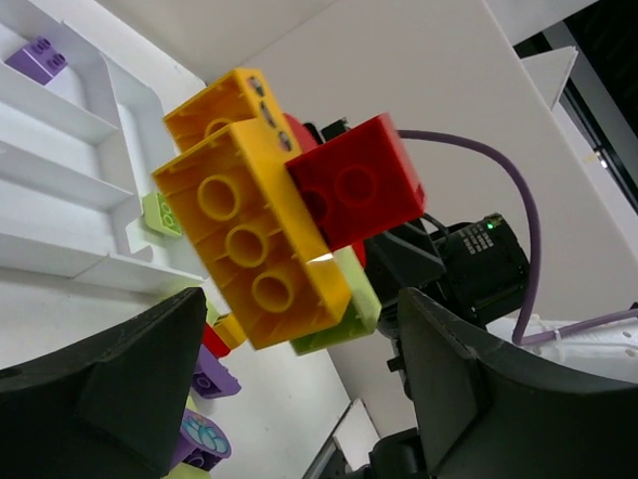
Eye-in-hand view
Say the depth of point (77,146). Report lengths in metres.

0.406 m or so.

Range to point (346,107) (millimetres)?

Maybe 835 mm.

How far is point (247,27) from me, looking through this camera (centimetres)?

Maybe 80.8 cm.

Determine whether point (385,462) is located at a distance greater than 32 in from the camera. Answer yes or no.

no

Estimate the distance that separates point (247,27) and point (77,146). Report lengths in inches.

20.4 in

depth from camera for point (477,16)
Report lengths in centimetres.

Somewhere near 76.7 cm.

